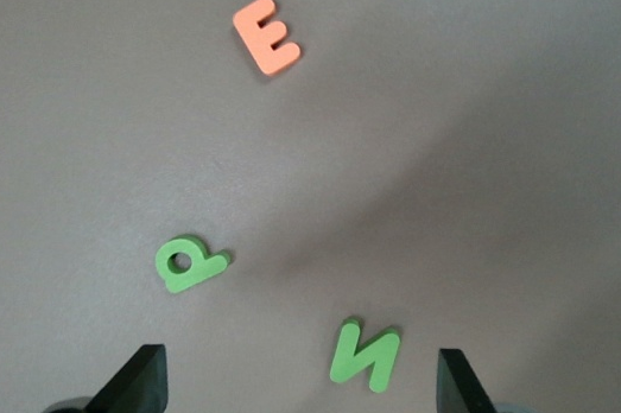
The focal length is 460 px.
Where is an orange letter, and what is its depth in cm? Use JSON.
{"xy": [260, 38], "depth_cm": 21.0}
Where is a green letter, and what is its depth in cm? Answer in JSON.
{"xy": [376, 355], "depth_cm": 22.9}
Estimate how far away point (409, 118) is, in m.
0.223
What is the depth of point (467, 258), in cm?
23.1
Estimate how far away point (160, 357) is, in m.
0.146
